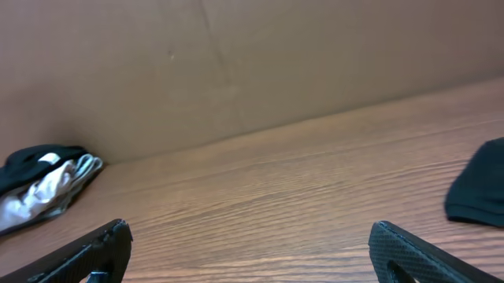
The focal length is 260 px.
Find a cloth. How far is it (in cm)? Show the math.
Location: (30, 205)
Edge pixels: (41, 178), (60, 213)
Span in pixels = √((60 - 41)² + (213 - 178)²) = 40 px
True span ≈ 8.6 cm
Depth = focal length · true span / span in pixels = 260 · 8.6 / 40 = 55.9 cm
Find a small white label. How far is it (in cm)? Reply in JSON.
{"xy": [51, 157], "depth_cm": 59.5}
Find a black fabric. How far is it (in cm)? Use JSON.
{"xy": [475, 197], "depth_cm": 28.4}
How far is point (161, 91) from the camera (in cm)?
60.9
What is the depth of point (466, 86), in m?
0.54
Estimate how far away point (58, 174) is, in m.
0.55
